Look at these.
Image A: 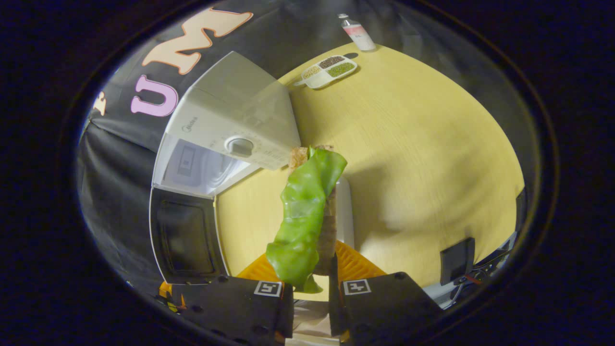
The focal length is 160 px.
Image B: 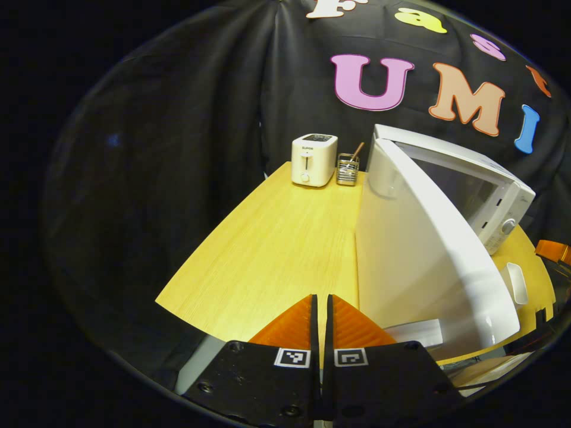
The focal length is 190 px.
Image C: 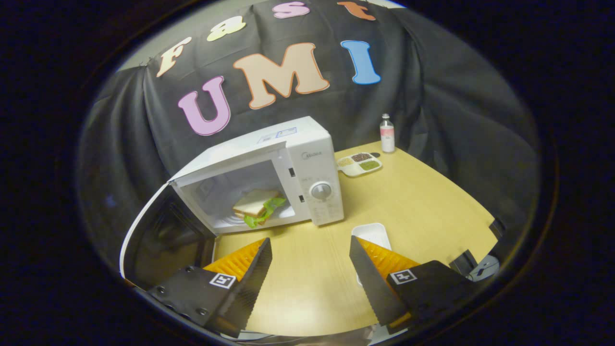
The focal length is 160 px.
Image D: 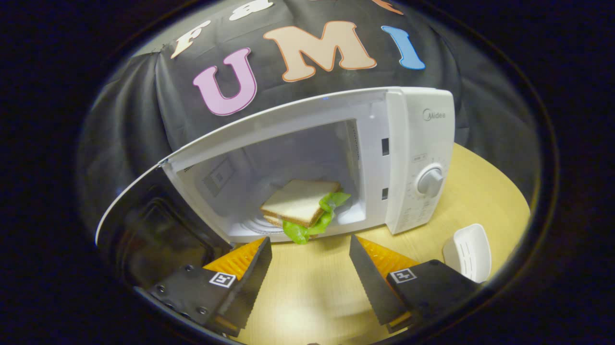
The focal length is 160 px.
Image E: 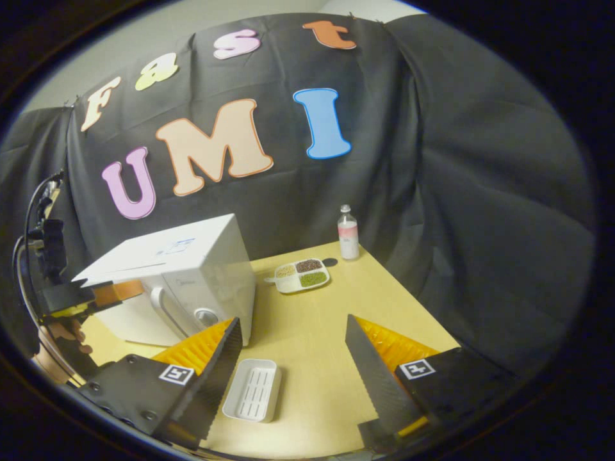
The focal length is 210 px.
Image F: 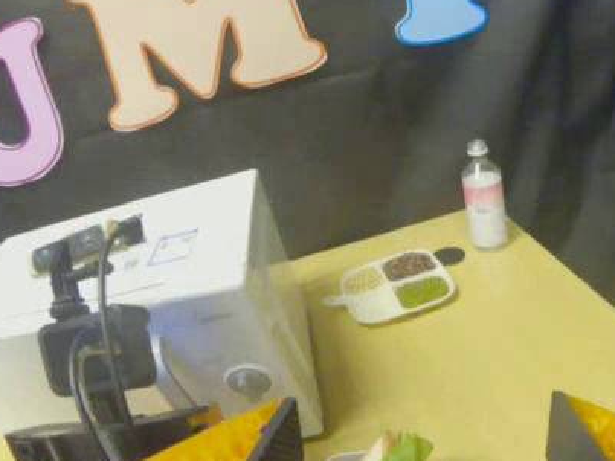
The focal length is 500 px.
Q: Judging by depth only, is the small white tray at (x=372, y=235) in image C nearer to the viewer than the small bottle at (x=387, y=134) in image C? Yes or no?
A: Yes
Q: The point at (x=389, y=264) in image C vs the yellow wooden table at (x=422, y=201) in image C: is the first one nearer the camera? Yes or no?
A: Yes
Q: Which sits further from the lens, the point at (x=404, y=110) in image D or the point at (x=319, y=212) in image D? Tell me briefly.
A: The point at (x=319, y=212) in image D is more distant.
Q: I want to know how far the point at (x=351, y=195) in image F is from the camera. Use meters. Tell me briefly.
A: Approximately 0.859 m.
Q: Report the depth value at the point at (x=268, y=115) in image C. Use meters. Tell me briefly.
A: The depth is 0.629 m.
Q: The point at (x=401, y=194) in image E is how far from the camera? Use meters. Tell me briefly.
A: 0.757 m from the camera.
